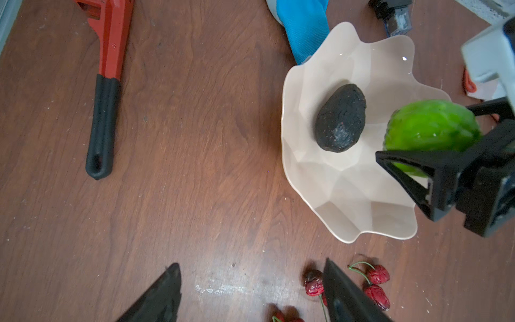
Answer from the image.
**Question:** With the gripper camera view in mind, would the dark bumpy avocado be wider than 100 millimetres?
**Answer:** No.

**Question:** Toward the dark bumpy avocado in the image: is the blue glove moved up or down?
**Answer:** Down.

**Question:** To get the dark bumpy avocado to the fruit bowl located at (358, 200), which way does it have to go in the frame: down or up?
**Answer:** Down.

